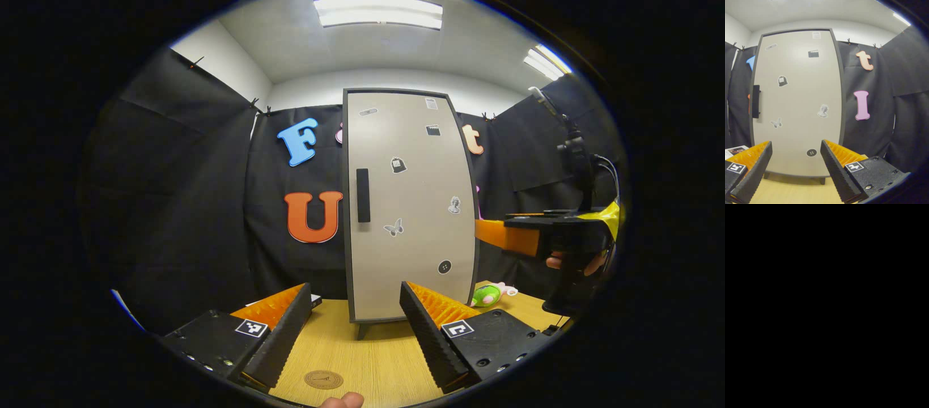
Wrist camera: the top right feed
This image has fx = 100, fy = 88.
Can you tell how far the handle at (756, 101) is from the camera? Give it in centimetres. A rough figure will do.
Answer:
31 cm
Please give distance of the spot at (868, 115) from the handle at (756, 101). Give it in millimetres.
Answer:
1030 mm
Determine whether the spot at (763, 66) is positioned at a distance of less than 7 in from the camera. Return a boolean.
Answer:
false
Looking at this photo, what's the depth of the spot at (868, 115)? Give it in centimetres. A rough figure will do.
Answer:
103 cm
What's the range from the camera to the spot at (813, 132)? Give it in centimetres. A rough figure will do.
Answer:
36 cm
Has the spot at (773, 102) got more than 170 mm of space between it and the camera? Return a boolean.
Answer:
true
